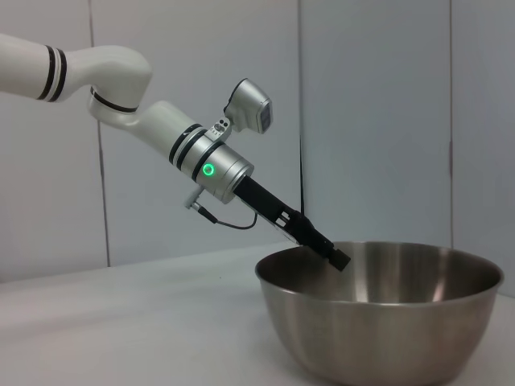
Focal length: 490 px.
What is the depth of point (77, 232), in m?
0.86
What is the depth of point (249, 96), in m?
0.56
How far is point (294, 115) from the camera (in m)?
1.03
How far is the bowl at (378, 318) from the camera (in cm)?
40.1
